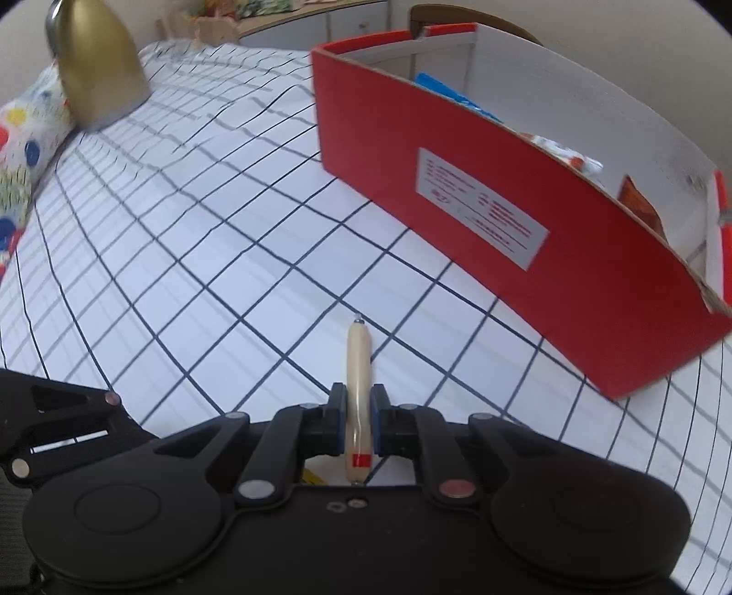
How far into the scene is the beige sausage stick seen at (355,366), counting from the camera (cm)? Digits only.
15.8
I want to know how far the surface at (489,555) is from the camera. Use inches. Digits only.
1.6
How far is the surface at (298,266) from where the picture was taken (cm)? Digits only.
21.8
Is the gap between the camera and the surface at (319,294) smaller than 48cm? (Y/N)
Y
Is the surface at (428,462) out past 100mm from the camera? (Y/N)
N
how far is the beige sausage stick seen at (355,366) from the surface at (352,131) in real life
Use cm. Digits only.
15.1
